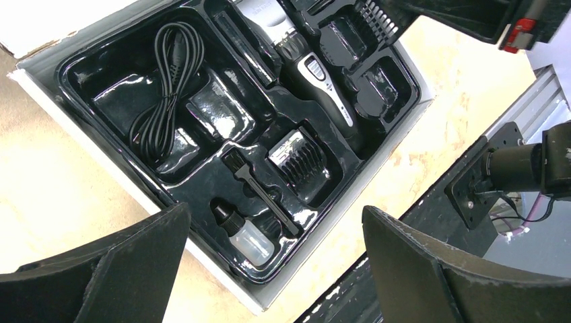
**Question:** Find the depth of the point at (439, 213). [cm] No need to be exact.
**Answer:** 37 cm

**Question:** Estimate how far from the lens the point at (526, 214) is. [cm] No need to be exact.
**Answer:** 43 cm

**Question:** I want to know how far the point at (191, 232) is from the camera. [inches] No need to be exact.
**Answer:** 8 in

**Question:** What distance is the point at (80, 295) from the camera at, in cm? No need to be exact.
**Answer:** 7 cm

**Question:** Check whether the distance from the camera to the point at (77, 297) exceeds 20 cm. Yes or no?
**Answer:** no

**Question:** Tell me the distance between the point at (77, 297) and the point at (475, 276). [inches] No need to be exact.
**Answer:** 4 in

